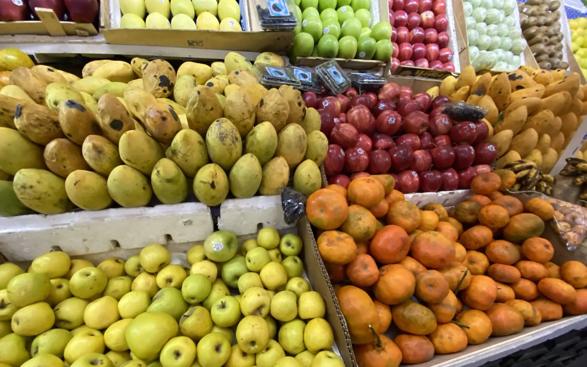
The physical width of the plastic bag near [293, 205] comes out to 0.059 m.
